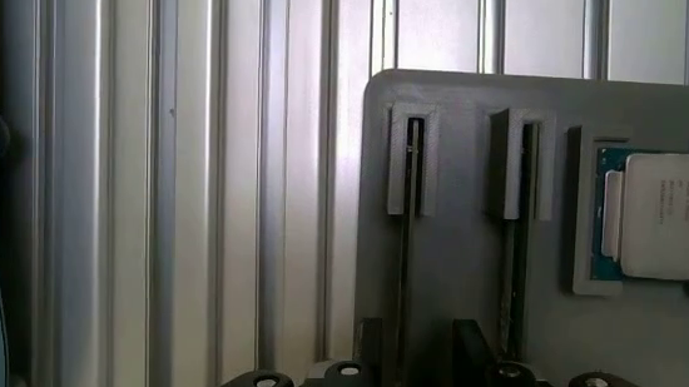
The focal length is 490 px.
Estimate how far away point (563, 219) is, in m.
0.18
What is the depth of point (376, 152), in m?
0.18
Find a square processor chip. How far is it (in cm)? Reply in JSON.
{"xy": [670, 214], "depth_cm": 16.4}
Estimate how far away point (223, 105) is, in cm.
18.1
